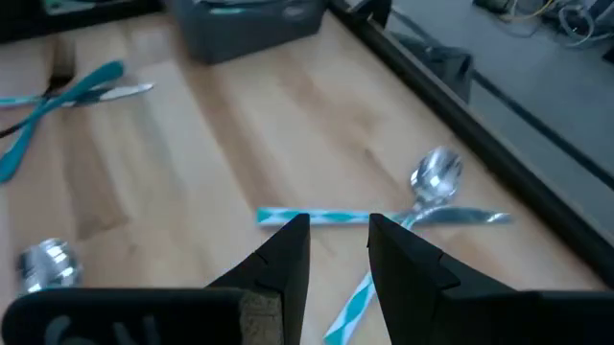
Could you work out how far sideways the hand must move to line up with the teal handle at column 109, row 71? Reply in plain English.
Lining my fingers up with the teal handle at column 109, row 71 takes a sideways move of 22.9 centimeters to the left.
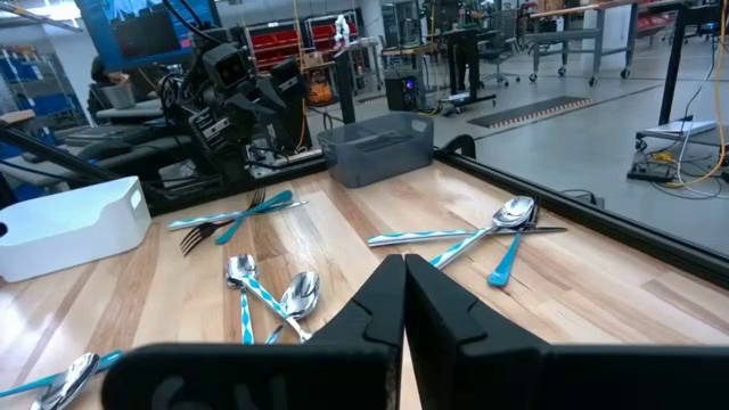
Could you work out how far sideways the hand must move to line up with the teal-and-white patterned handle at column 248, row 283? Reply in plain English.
Lining my fingers up with the teal-and-white patterned handle at column 248, row 283 takes a sideways move of 14.3 centimeters to the left.
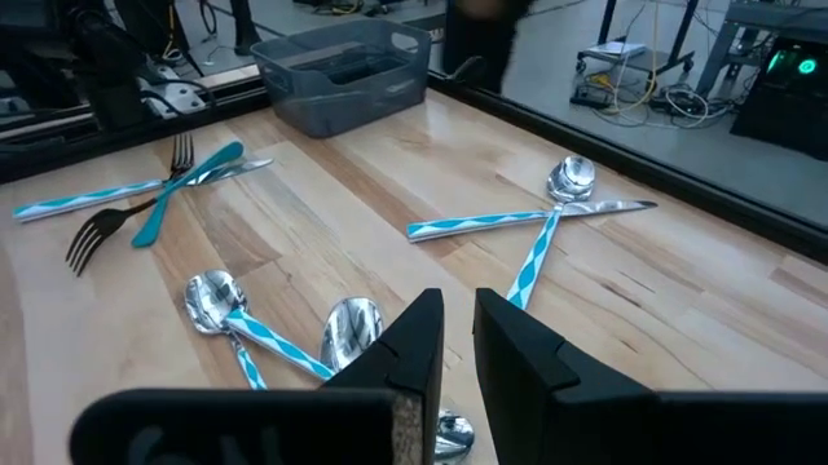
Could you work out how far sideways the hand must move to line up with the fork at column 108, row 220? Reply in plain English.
Lining my fingers up with the fork at column 108, row 220 takes a sideways move of 28.0 centimeters to the left.
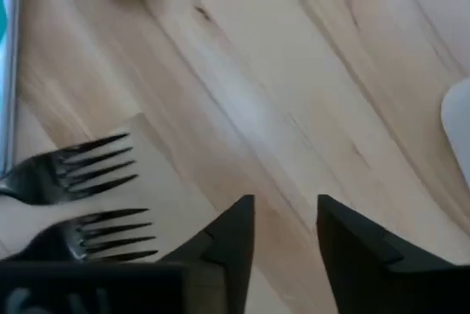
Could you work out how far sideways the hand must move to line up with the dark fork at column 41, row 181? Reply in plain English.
Lining my fingers up with the dark fork at column 41, row 181 takes a sideways move of 11.6 centimeters to the left.
